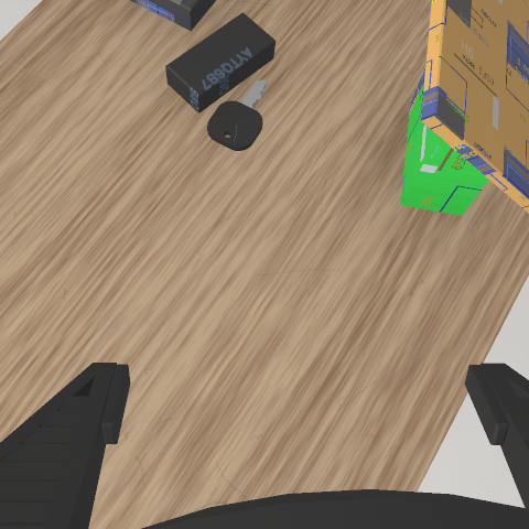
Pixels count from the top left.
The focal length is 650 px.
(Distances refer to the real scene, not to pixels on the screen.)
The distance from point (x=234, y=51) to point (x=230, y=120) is 3.7 centimeters.
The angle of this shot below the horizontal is 67°.
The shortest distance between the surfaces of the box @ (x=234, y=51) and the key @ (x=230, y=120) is 0.5 centimeters.
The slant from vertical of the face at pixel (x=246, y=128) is 90°.
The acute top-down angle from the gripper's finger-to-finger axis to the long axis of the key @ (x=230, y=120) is 61°.
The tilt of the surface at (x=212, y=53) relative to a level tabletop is 0°.
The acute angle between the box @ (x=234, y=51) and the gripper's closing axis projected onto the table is 43°.
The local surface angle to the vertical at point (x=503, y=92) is 51°.
